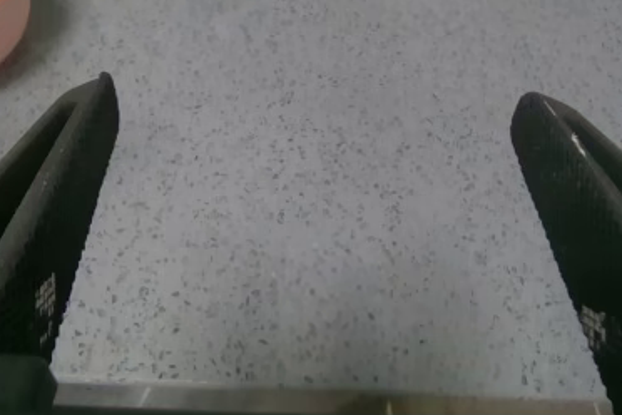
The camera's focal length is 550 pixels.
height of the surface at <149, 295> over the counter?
0.0 centimeters
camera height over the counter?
25.7 centimeters
